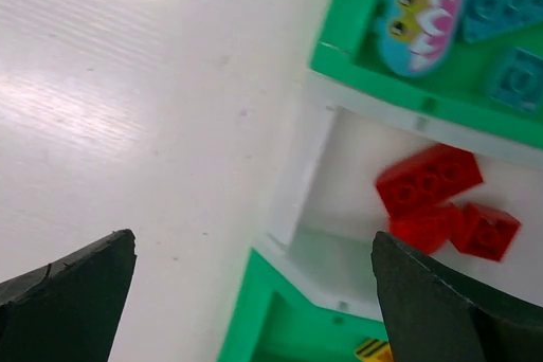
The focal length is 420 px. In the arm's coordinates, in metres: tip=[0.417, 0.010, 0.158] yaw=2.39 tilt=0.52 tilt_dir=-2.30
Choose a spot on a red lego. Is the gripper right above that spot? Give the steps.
Red lego: at (438, 174)
Where the gripper would land: (264, 141)
Offset right in the picture ≈ 0.112 m
Offset up in the picture ≈ -0.014 m
Picture right, in the arm's axes = (cos(yaw), sin(yaw)) = (cos(2.39), sin(2.39)) = (-0.731, 0.683)
Picture up, in the arm's axes = (-sin(yaw), cos(yaw)) = (-0.683, -0.731)
Move = offset right × picture right + offset up × picture up = 0.112 × (-0.731, 0.683) + (-0.014) × (-0.683, -0.731) = (-0.072, 0.087) m
New position = tip + move = (0.417, 0.010) + (-0.072, 0.087) = (0.345, 0.097) m
Length of the move = √((-0.072)² + 0.087²) = 0.113 m
Lined up (within 0.02 m)? 0.113 ≥ 0.02, so no
